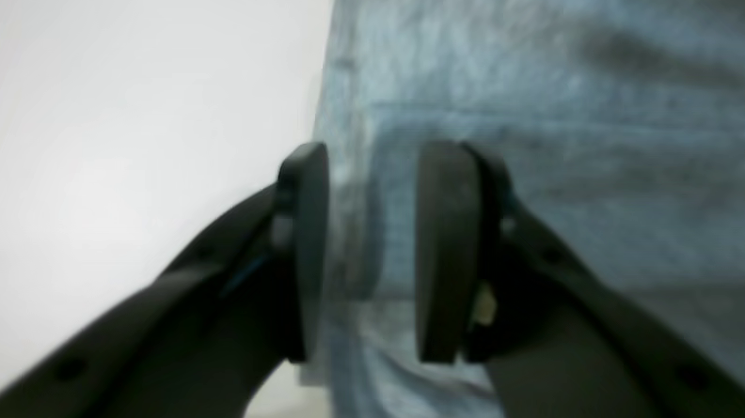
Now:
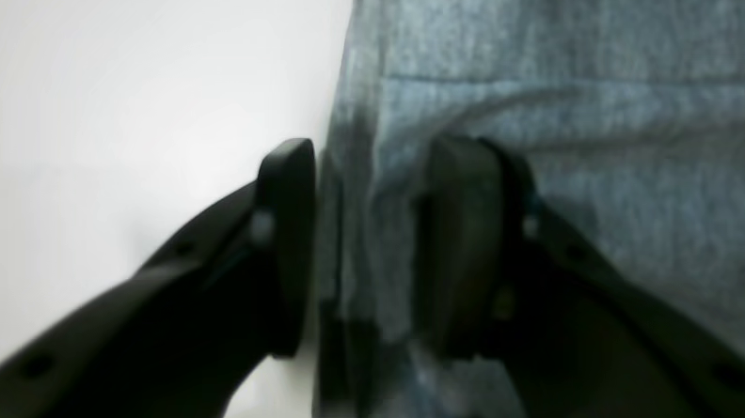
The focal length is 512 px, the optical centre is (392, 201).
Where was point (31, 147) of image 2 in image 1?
out of view
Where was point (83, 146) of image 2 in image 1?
out of view
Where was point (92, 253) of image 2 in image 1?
out of view
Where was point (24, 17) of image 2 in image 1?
out of view
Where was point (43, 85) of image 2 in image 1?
out of view
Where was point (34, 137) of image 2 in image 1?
out of view
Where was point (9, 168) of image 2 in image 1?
out of view
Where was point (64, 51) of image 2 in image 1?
out of view
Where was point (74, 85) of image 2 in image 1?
out of view
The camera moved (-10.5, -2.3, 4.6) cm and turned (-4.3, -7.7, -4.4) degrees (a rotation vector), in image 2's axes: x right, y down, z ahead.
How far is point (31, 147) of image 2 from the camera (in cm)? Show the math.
In image 1: out of view, so can't triangulate
Depth ≈ 13.3 cm
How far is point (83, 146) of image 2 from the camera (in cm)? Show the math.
In image 1: out of view, so can't triangulate
Depth ≈ 13.3 cm
